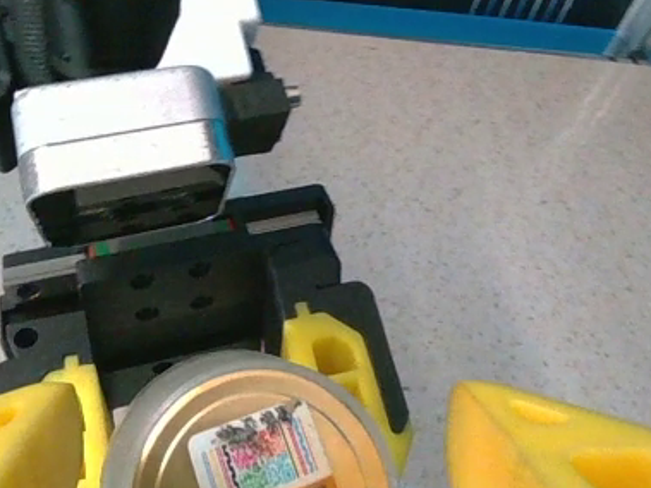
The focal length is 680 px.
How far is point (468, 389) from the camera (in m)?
0.086
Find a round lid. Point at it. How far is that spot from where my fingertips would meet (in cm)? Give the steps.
Where the fingertips would meet: at (263, 416), depth ~ 9.3 cm
Round lid: at (244, 461), depth ~ 9.3 cm
Ahead = object depth - fingertip depth = 9.3 - 9.3 = 0.0 cm
Right of the fingertips ~ -0.3 cm
Down from the fingertips ~ 0.6 cm
Total distance = sqrt(ahead**2 + right**2 + down**2) = sqrt(0.0**2 + (-0.3)**2 + 0.6**2) = 0.7 cm
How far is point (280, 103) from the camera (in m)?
0.146
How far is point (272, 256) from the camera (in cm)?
18.4
